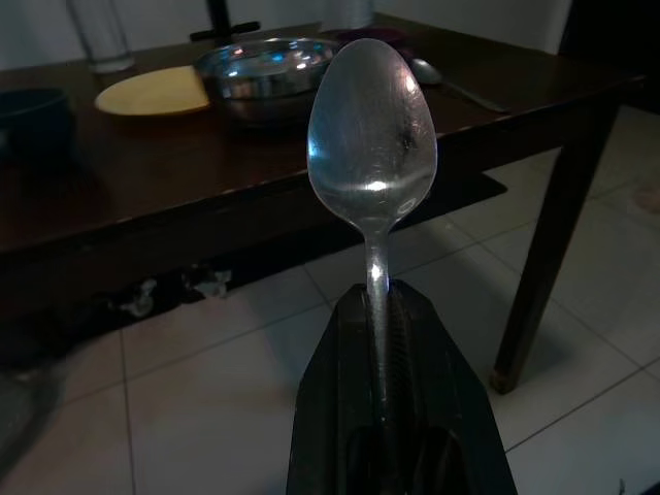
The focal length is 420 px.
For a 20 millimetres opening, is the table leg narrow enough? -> no
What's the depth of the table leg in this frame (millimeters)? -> From the viewpoint of this photo, the table leg is 537 millimetres away.
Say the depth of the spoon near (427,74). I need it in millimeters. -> Measured from the camera, the spoon near (427,74) is 515 millimetres away.
